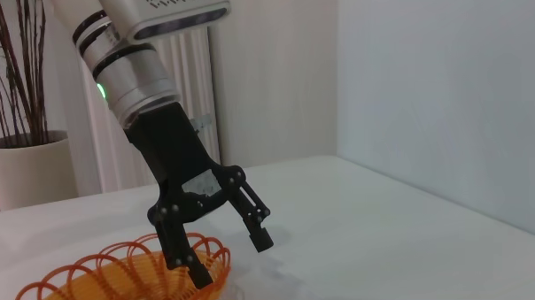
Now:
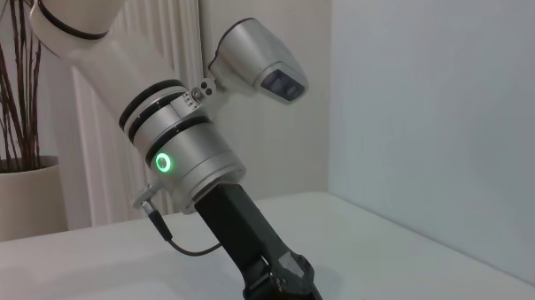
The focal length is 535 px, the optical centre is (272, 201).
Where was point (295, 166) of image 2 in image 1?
[302, 133]
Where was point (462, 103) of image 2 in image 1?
[469, 59]
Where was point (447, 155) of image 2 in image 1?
[454, 112]
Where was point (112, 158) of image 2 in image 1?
[120, 130]
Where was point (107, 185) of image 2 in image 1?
[116, 157]
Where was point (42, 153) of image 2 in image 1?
[50, 128]
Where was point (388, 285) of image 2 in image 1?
[396, 238]
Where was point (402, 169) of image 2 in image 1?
[409, 128]
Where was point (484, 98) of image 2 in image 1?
[490, 53]
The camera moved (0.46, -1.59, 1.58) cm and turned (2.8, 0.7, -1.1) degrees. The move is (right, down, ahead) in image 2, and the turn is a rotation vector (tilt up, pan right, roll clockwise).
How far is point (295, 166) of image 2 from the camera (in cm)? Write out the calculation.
In image 1: (302, 133)
Lens distortion: small
Corrected for the turn = (302, 133) rotated by (-2.8, -0.7, 1.1) degrees = (296, 160)
Shift in y = 160 - 166 = -6 px, too small to triangulate
Estimated depth ≈ 123.0 cm
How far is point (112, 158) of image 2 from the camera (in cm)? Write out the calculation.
In image 1: (120, 130)
Lens distortion: small
Corrected for the turn = (120, 130) rotated by (-2.8, -0.7, 1.1) degrees = (115, 153)
Shift in y = 153 - 158 = -5 px, too small to triangulate
Estimated depth ≈ 162.5 cm
